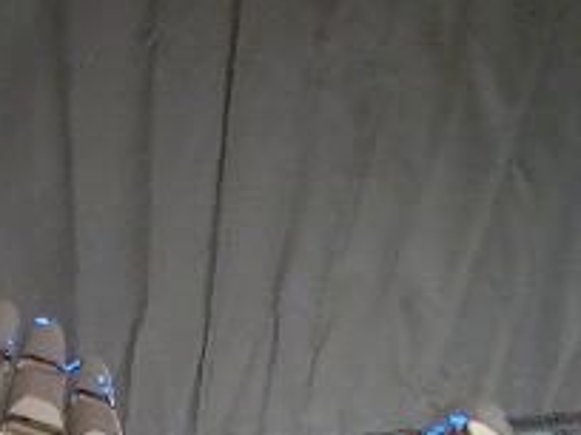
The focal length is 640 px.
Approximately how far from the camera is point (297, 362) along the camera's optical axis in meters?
0.85

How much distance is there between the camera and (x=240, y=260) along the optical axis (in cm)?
76.9

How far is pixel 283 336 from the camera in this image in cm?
82.8

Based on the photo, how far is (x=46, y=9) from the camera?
1.976 ft

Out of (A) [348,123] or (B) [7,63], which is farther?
(A) [348,123]

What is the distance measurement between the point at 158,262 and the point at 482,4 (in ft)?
1.47

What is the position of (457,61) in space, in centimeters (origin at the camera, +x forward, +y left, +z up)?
(84.3, -17.5, 15.5)

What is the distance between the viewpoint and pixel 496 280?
0.97m

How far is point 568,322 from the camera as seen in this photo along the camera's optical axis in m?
1.06

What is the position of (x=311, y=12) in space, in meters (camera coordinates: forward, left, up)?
(0.738, -0.011, 0.190)

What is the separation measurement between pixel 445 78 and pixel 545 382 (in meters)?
0.50

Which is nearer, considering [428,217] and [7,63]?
[7,63]

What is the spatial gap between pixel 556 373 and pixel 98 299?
74.9 cm

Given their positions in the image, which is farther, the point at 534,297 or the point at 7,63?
the point at 534,297

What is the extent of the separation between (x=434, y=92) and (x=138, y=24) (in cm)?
36.5

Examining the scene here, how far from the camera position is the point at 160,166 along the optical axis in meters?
0.69

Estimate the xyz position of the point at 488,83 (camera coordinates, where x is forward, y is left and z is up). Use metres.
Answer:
(0.875, -0.217, 0.134)

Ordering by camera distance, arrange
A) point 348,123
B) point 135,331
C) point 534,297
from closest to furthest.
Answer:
point 135,331 → point 348,123 → point 534,297

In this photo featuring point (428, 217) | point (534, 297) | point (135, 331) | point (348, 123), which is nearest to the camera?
point (135, 331)

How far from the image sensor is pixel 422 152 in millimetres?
854

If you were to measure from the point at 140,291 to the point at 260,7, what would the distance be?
0.30 m

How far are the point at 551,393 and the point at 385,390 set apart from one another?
31.4cm

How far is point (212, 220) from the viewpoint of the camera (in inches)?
29.06
